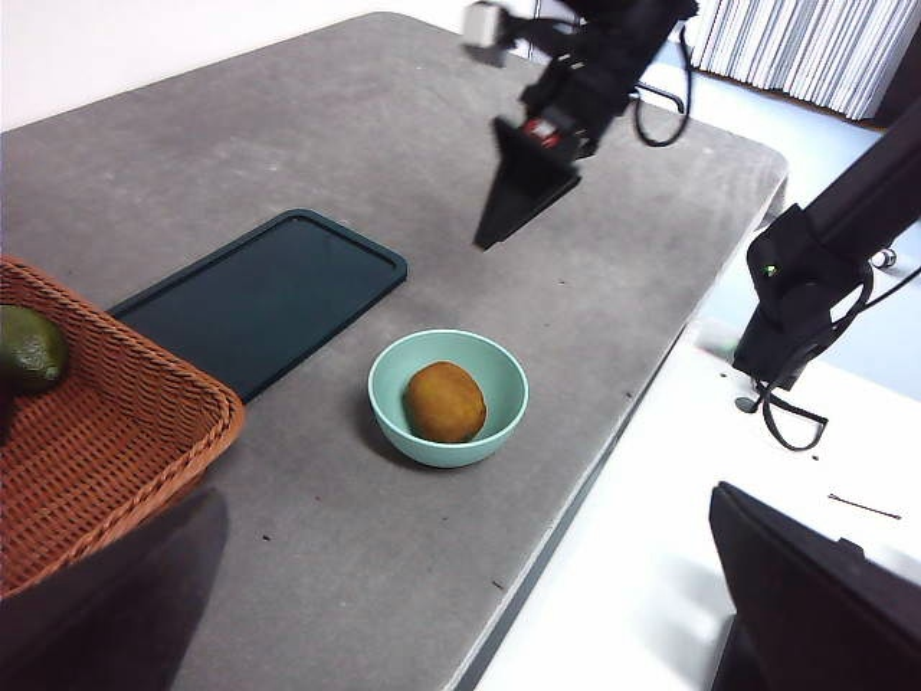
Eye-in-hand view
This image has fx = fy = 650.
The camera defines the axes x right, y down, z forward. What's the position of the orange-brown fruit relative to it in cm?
(-2.1, 4.2, 48.9)
